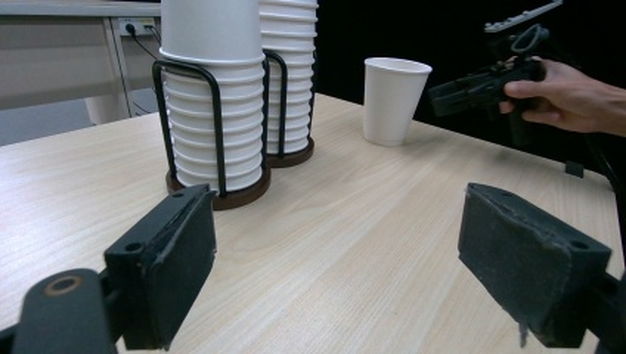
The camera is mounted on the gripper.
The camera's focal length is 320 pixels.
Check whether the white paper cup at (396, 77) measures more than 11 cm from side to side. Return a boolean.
false
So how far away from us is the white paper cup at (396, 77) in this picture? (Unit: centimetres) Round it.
The white paper cup at (396, 77) sits about 40 cm away.
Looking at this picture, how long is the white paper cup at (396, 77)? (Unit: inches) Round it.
Around 5 in long.
